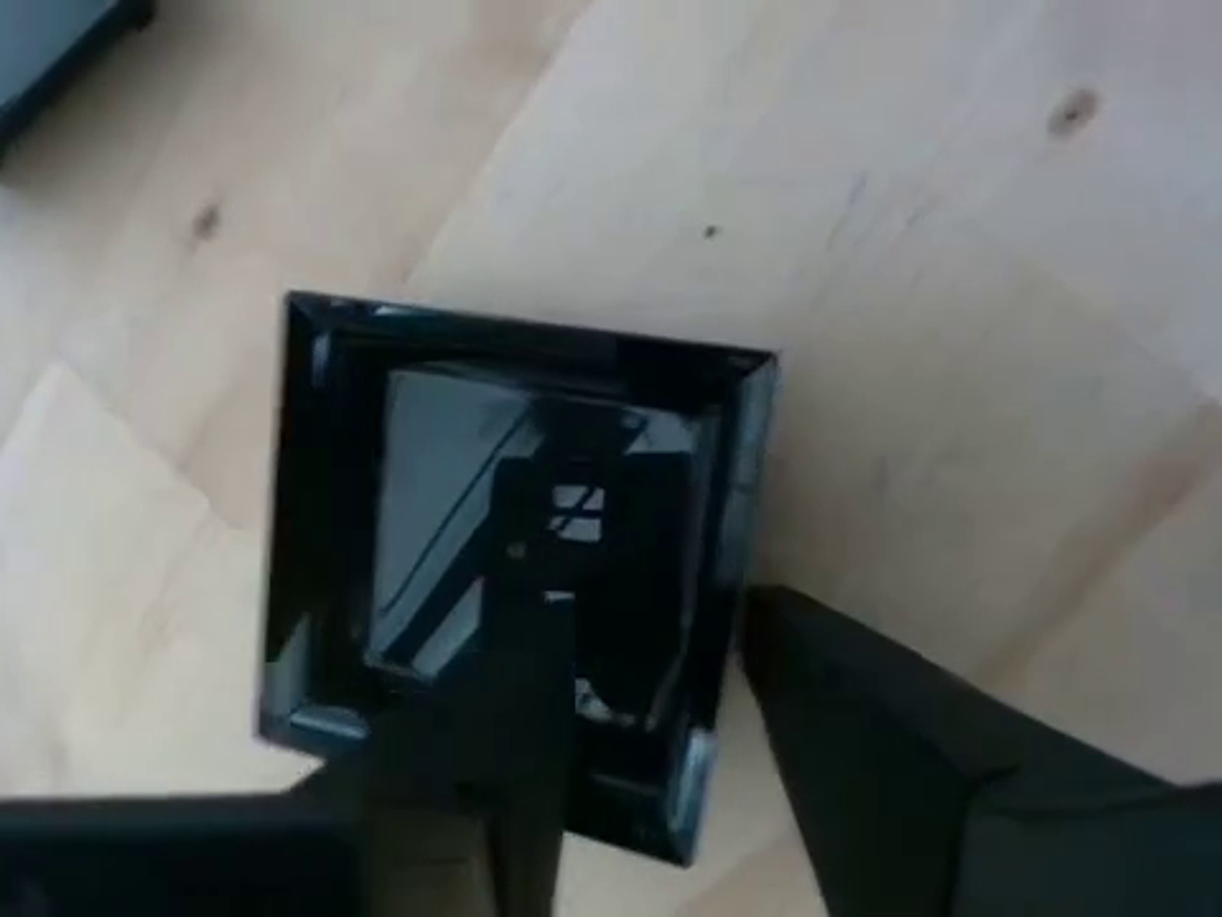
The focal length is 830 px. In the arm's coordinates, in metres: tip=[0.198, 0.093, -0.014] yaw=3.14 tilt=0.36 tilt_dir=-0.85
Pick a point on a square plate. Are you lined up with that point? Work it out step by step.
Square plate: pixel (347, 459)
Going straight down, the gripper lands at: (658, 611)
Offset right in the image ≈ -0.034 m
Offset up in the image ≈ 0.022 m
Image right, in the arm's axes = (cos(yaw), sin(yaw)) = (cos(3.14), sin(3.14)) = (-1.000, 0.002)
Image up, in the arm's axes = (-sin(yaw), cos(yaw)) = (-0.002, -1.000)
Move = offset right × image right + offset up × image up = -0.034 × (-1.000, 0.002) + 0.022 × (-0.002, -1.000) = (0.034, -0.022) m
Target = tip + move = (0.198, 0.093) + (0.034, -0.022) = (0.232, 0.071) m
Distance to move = √(0.034² + (-0.022)²) = 0.040 m
Lined up (within 0.02 m)? 0.040 ≥ 0.02, so no
